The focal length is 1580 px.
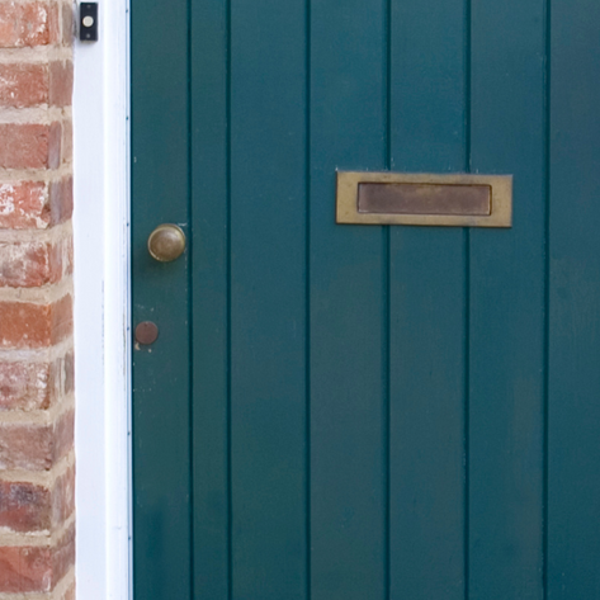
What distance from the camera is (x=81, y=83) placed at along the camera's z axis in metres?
2.54

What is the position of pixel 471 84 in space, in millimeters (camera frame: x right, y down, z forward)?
(274, -346, 2530)

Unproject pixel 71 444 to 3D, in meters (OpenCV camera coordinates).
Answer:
(-0.36, 0.23, 2.58)

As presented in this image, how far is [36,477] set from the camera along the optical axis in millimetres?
2440

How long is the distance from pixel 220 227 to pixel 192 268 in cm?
8

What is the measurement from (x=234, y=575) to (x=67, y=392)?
1.35 feet

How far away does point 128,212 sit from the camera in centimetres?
261

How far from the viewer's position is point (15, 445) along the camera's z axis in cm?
245

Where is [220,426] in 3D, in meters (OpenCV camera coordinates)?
(-0.13, 0.21, 2.62)

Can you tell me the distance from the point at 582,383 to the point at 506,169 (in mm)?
369

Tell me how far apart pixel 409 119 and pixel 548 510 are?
68 centimetres

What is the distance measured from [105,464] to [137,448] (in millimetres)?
72

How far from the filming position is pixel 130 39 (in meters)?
2.59

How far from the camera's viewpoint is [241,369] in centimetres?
261

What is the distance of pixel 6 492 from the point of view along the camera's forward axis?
8.04 ft

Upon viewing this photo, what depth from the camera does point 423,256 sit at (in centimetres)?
257

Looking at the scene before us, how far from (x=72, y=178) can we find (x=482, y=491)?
0.83 m

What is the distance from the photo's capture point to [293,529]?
262 cm
